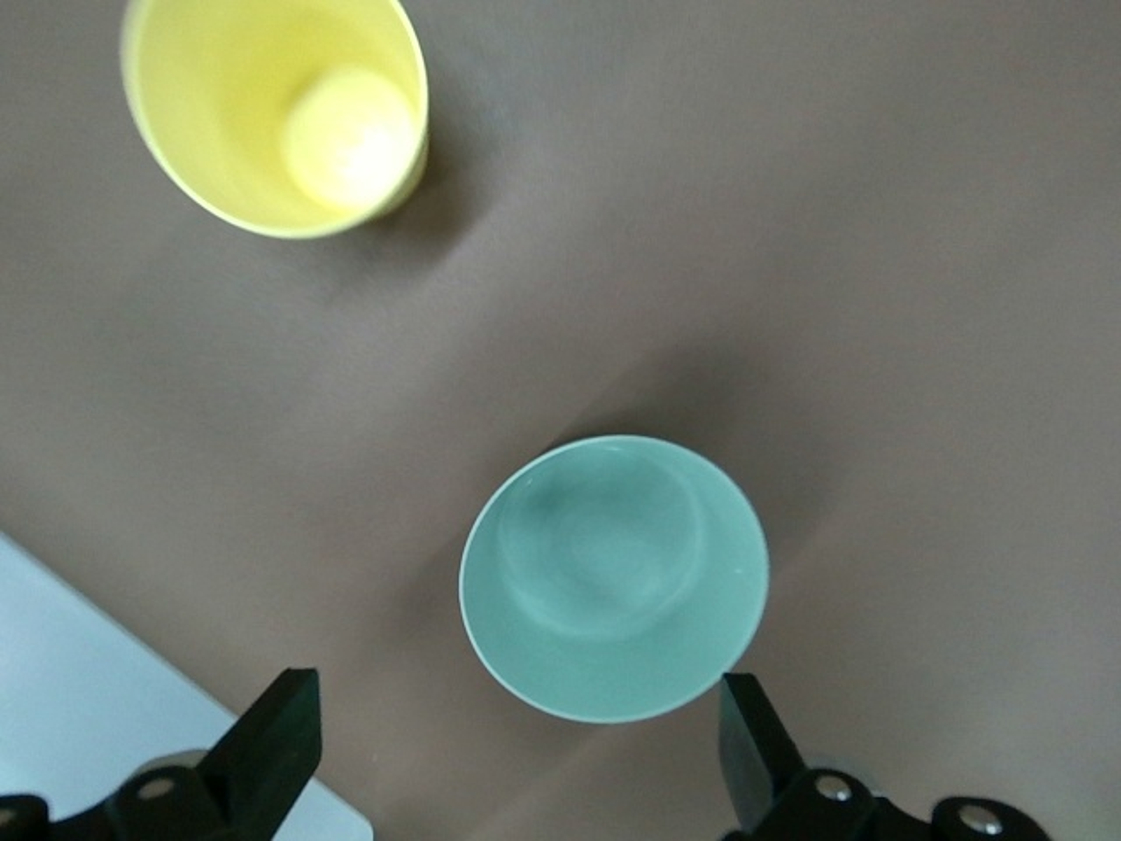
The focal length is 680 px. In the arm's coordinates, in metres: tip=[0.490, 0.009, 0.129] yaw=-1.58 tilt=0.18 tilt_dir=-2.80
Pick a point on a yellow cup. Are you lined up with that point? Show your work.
Yellow cup: pixel (282, 109)
Going straight down, the gripper lands at: (521, 494)
Offset right in the picture ≈ -0.080 m
Offset up in the picture ≈ 0.152 m
Picture right, in the arm's axes = (cos(yaw), sin(yaw)) = (cos(-1.58), sin(-1.58)) = (-0.009, -1.000)
Picture up, in the arm's axes = (-sin(yaw), cos(yaw)) = (1.000, -0.009)
Move = offset right · picture right + offset up · picture up = -0.080 · (-0.009, -1.000) + 0.152 · (1.000, -0.009) = (0.153, 0.079) m
Goal = tip + move = (0.490, 0.009) + (0.153, 0.079) = (0.643, 0.088) m
Distance to move = √(0.153² + 0.079²) = 0.172 m
Lined up (within 0.02 m)? 0.172 ≥ 0.02, so no
